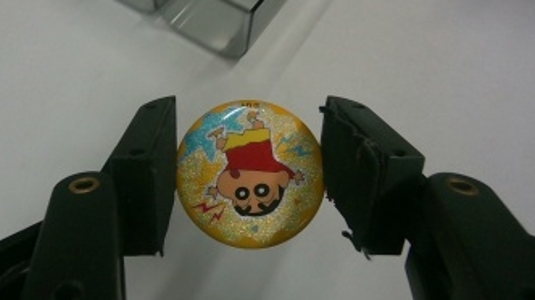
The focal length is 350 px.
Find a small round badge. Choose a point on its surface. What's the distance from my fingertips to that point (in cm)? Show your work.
Where the fingertips would meet: at (247, 136), depth ≈ 11.4 cm
Small round badge: at (248, 155), depth ≈ 9.1 cm
Forward = object depth − fingertip depth = 9.1 − 11.4 = -2.3 cm
Right of the fingertips ≈ -0.2 cm
Down from the fingertips ≈ 0.3 cm
Straight-line distance = √(forward² + right² + down²) = √((-2.3)² + (-0.2)² + 0.3²) = 2.3 cm
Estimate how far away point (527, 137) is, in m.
0.187
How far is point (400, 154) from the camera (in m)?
0.071
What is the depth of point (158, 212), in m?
0.075
